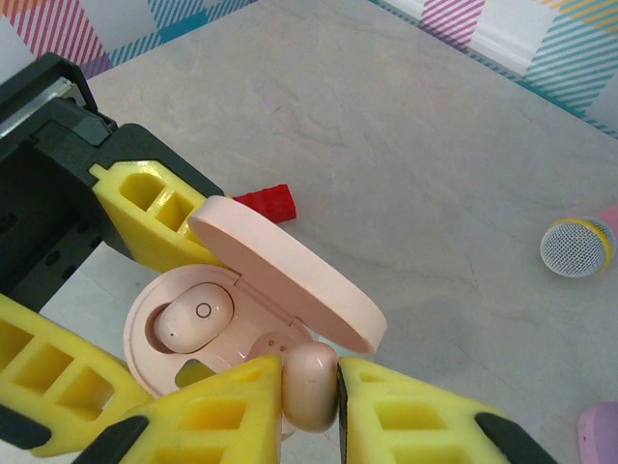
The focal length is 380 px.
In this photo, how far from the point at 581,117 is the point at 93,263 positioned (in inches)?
22.94

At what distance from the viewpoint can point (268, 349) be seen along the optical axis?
0.356 feet

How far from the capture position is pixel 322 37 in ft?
1.788

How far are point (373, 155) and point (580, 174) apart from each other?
22.2 cm

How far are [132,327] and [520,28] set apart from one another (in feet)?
1.810

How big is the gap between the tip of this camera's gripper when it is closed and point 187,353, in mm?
35

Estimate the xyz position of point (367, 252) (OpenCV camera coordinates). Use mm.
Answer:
(60, 19, 363)

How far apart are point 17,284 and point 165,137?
1.168 ft

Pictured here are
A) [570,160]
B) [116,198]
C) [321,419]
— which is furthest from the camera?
[570,160]

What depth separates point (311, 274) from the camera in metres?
0.083

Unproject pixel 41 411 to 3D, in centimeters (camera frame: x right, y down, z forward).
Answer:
(-6.2, 4.2, 8.8)

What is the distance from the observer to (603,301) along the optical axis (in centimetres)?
33.1

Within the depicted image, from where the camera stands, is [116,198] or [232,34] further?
[232,34]

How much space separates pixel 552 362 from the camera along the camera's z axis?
30.7cm

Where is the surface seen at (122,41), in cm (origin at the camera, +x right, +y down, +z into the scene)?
(-27.5, -29.0, 56.7)

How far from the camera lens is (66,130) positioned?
4.27 inches

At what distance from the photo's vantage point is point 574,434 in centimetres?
28.0

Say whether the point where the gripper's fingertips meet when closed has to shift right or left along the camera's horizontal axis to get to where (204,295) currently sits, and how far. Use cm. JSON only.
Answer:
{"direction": "left", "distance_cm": 2.9}

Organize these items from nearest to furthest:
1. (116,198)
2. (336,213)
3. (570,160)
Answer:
1. (116,198)
2. (336,213)
3. (570,160)

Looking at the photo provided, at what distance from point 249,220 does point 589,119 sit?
0.539 meters

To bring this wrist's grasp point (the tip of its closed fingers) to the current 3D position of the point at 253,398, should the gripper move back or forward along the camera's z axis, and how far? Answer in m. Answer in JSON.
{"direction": "back", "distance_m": 0.023}

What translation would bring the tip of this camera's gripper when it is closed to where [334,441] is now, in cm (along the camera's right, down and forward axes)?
(2.1, 12.1, 19.0)

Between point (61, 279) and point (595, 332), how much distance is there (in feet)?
1.267

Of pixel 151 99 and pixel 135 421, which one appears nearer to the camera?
pixel 135 421

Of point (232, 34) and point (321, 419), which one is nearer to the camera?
point (321, 419)

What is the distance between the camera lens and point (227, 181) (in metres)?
0.414

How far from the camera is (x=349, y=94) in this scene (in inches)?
18.90
